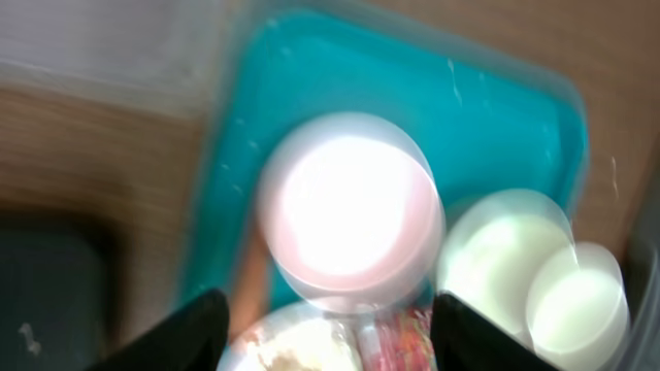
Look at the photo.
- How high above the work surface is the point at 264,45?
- 0.0 inches.
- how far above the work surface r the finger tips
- 6.8 inches.
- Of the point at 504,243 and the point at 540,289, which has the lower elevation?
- The point at 504,243.
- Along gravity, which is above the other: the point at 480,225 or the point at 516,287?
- The point at 516,287.
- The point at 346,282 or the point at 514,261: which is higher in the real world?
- The point at 514,261.
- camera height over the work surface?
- 10.3 inches.
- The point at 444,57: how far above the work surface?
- 0.0 inches.
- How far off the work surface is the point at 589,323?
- 3.5 inches.
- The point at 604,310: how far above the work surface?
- 3.4 inches.
